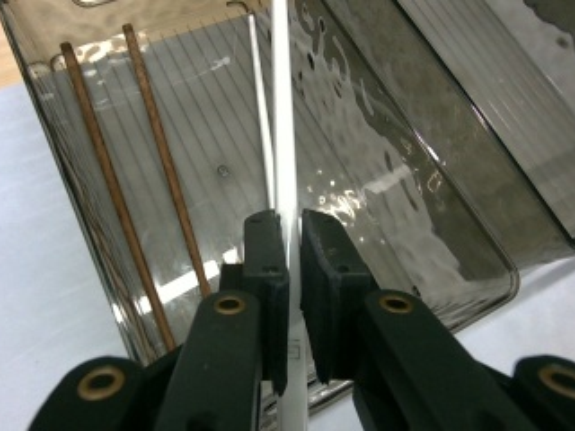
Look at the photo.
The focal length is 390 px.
**Question:** Can you tell if the surface at (525,146) is closer to the camera than the surface at (259,189)?
**Answer:** No.

**Question:** Say how far the surface at (525,146) is from the surface at (259,189).
**Answer:** About 19.5 centimeters.

**Question:** Work out how far the surface at (191,221) is from the camera's viewpoint.
**Answer:** About 22.9 centimeters.

